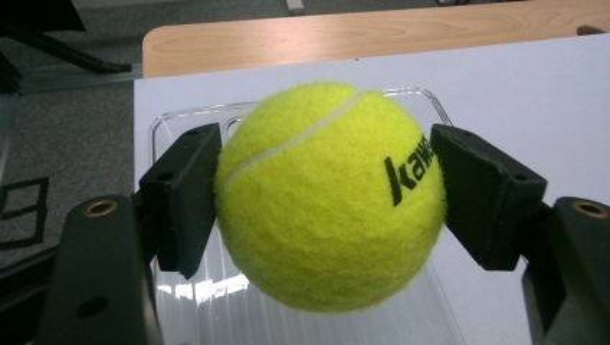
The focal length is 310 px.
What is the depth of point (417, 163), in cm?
6.5
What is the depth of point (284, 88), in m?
0.278
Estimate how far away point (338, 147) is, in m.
0.061
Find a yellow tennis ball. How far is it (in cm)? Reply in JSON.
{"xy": [330, 196], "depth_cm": 5.9}
